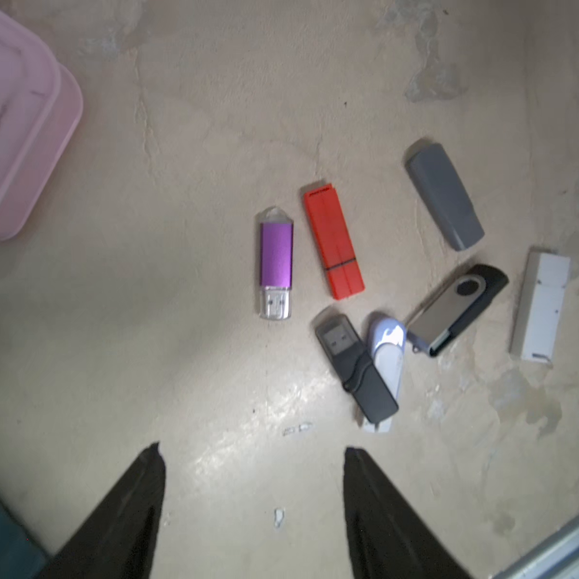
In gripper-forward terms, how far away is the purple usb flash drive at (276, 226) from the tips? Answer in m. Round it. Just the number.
0.10

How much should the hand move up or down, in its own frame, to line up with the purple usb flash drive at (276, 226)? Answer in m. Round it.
0.04 up

